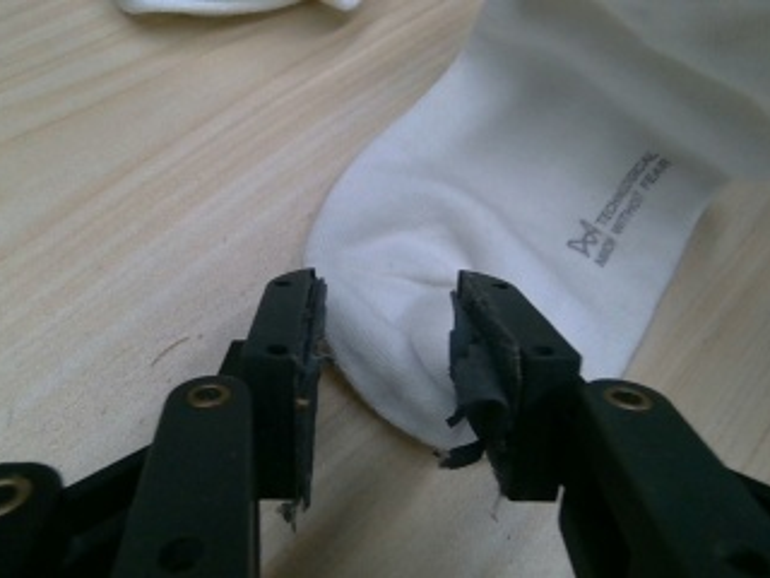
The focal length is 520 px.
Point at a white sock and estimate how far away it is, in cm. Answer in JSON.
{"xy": [537, 181], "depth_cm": 13.2}
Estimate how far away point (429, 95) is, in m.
0.144
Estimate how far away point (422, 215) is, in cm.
11.6
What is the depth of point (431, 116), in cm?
13.4
